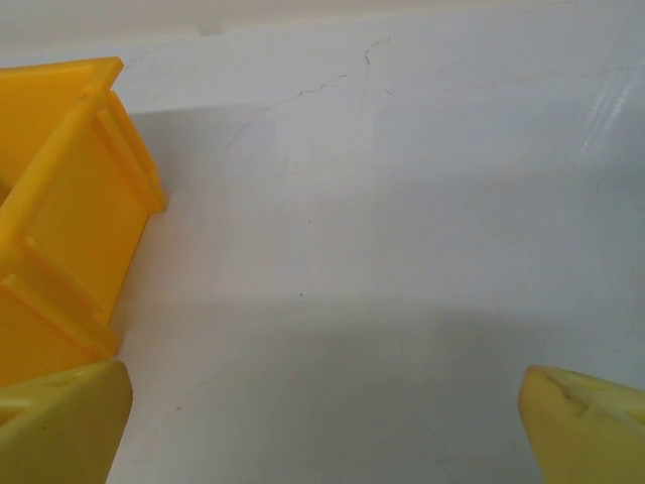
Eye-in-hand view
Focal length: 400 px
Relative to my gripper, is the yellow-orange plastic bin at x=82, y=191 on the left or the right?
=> left
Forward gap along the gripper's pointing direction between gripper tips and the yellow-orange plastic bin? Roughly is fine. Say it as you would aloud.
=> nine centimetres
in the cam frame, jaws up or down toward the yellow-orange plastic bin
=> up
